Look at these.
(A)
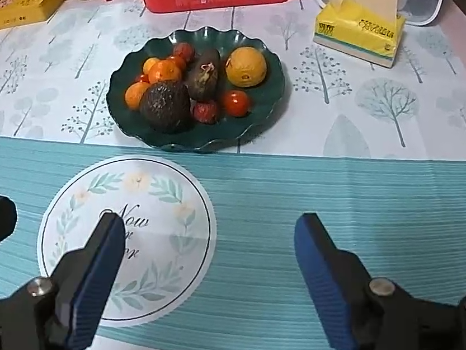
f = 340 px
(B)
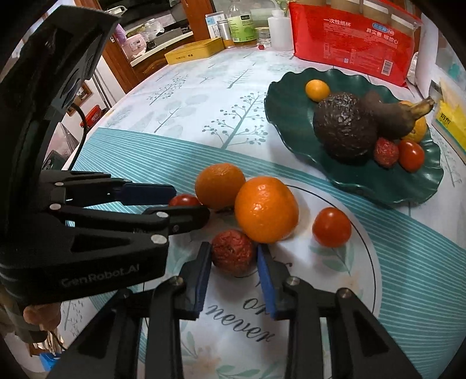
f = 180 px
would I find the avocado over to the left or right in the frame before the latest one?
Left
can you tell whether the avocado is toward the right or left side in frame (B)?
Right
